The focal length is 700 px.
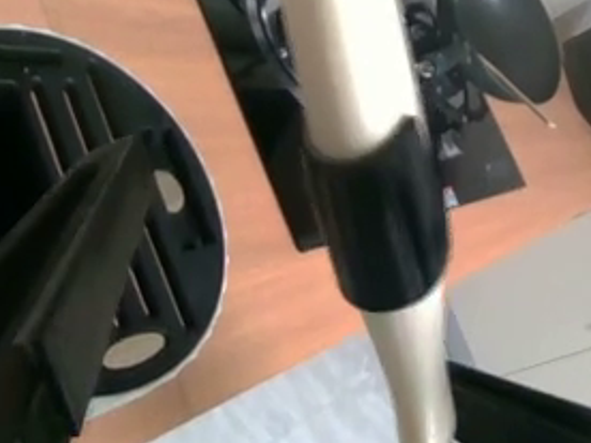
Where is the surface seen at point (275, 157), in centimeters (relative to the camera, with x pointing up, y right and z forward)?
(6.8, -2.0, 72.8)

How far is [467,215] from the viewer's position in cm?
96.5

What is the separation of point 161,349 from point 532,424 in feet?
0.467

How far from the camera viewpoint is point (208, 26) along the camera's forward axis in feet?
2.377

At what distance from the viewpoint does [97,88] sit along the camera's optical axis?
0.291 meters

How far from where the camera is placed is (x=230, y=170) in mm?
672

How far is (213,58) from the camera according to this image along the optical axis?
717 mm

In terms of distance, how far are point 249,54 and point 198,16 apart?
2.70 inches

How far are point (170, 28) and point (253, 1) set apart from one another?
0.120 metres

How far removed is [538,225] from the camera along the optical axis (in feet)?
3.837

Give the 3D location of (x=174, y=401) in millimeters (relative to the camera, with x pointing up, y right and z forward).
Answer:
(-126, -84, 501)

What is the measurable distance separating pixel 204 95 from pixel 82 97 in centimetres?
40.7

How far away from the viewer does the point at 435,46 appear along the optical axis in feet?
3.216

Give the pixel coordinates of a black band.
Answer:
[382,210]

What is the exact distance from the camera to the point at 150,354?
0.262 meters
